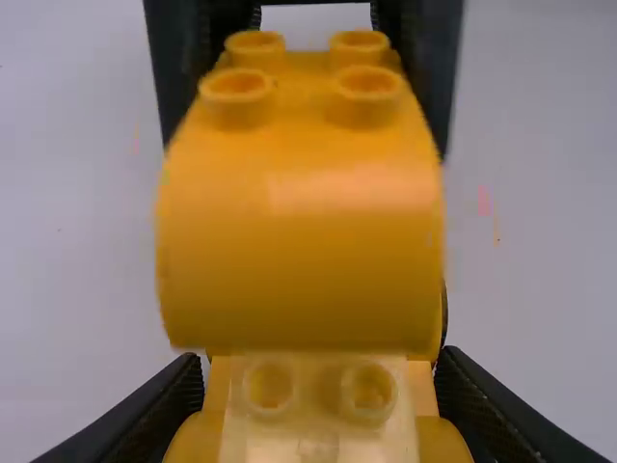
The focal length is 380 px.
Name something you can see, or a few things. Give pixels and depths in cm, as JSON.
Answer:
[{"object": "curved yellow-orange brick", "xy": [301, 232], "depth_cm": 4.1}]

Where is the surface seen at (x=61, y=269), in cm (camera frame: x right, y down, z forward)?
(-8.9, 1.2, 13.0)

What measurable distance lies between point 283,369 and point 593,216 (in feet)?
0.46

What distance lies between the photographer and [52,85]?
0.687 ft

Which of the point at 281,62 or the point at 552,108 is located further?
the point at 552,108

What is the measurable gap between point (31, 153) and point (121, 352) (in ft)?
0.39

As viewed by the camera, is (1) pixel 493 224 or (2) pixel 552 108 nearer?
(1) pixel 493 224

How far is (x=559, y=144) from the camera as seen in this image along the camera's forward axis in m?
0.17

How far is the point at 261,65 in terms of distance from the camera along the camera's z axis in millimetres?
61

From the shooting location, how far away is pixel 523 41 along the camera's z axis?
0.768ft

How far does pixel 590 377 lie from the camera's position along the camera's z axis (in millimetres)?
104

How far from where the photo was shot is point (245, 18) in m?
0.10

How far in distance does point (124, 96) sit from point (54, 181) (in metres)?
0.07

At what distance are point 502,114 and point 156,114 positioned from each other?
0.17 meters

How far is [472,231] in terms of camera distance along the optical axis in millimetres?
138

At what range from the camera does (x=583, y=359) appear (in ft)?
0.35

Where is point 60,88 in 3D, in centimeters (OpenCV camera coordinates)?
(-14.3, -8.2, 20.8)

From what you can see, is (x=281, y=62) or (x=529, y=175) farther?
(x=529, y=175)
